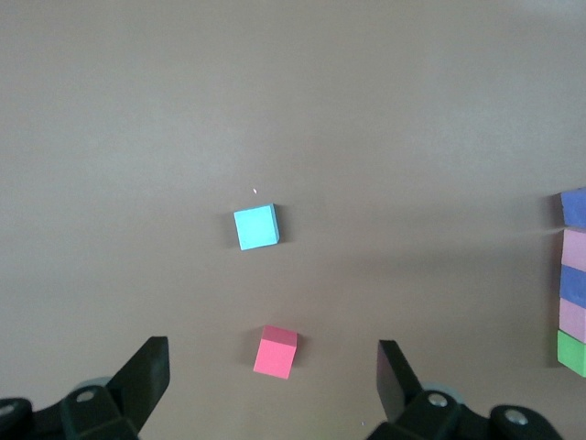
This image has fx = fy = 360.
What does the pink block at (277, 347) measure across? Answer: The pink block at (277, 347) is approximately 58 millimetres in width.
